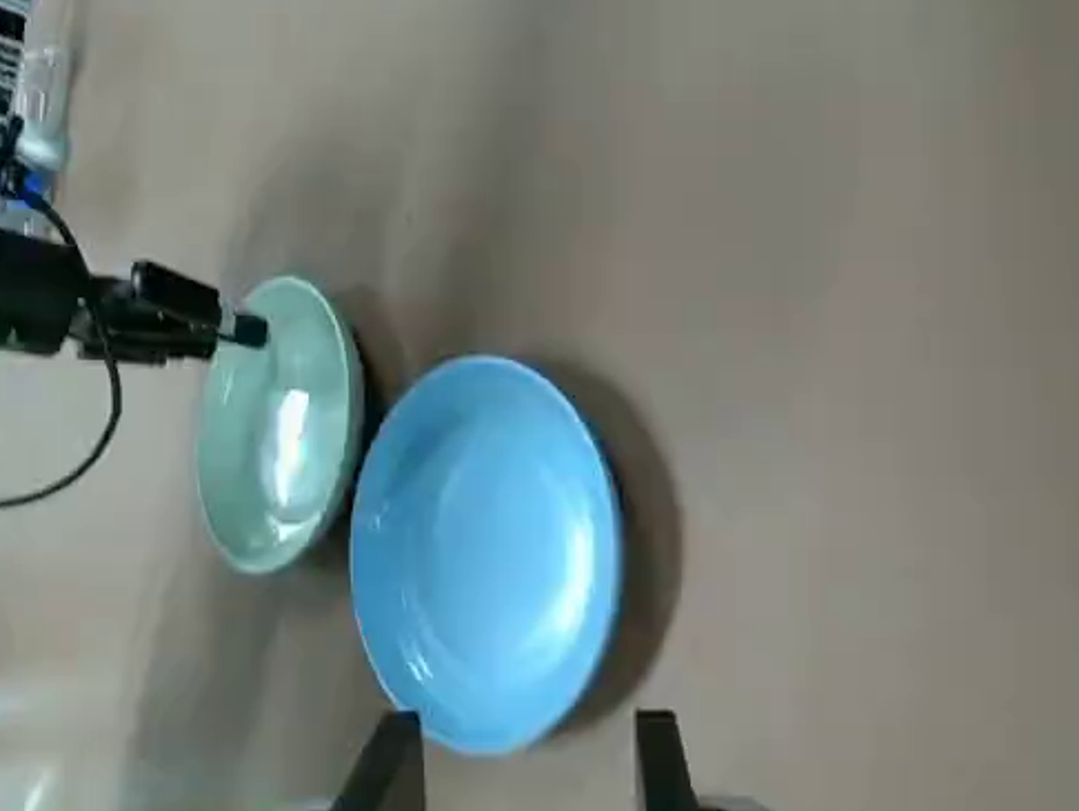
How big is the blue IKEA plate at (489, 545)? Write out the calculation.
Actual span ≈ 19.5 cm
Edges: (486, 358), (486, 754)
Span in the image = 754 - 358 = 396 px
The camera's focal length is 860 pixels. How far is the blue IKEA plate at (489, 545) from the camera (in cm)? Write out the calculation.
Distance from the camera = focal length * actual span / span in the image = 860 * 19.5 / 396 = 42.3 cm
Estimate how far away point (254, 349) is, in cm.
61.2
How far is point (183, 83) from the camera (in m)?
0.757
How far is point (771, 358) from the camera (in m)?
0.360
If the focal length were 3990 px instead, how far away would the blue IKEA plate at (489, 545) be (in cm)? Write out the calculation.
Distance from the camera = focal length * actual span / span in the image = 3990 * 19.5 / 396 = 196.5 cm
